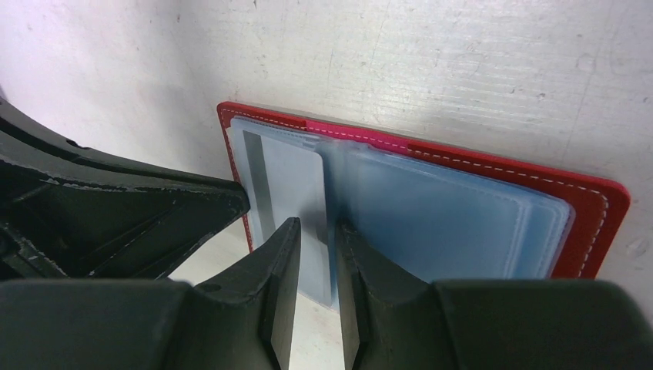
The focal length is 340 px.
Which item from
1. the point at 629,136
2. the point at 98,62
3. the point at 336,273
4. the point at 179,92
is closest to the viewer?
the point at 629,136

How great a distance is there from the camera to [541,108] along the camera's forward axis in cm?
8.6

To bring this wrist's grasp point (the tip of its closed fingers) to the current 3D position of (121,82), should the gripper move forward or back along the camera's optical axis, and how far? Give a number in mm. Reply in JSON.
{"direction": "forward", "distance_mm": 77}

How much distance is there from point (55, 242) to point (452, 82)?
0.514ft

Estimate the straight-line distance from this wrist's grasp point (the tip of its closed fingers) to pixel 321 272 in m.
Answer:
0.028

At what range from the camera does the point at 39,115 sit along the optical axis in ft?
1.299

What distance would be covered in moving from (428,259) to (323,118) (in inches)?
2.63

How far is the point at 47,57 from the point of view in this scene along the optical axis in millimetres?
291

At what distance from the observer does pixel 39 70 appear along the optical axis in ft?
1.049

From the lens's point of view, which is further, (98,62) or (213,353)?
(98,62)

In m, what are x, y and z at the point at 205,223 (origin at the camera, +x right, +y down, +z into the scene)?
(-0.060, 0.019, 0.167)

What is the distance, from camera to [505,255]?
102mm

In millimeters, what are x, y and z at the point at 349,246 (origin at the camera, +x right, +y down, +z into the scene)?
(8, 20, 107)

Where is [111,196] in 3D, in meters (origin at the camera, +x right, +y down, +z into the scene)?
(-0.088, 0.005, 0.137)

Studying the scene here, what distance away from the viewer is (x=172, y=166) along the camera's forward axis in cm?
23.5

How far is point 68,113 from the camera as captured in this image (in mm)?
327

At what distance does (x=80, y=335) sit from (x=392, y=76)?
0.102m

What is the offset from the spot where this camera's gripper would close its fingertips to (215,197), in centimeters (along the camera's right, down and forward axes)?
(-5.1, -1.2, 1.7)

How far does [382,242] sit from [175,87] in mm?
143

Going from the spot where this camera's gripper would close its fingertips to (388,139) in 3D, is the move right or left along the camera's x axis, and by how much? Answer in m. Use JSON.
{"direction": "right", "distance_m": 0.026}

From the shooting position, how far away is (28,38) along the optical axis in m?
0.300

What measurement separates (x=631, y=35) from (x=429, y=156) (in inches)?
2.15

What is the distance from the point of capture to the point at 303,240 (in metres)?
0.162

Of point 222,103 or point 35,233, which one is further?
point 222,103

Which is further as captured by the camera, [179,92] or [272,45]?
[179,92]

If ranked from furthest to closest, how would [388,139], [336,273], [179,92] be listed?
[179,92]
[336,273]
[388,139]
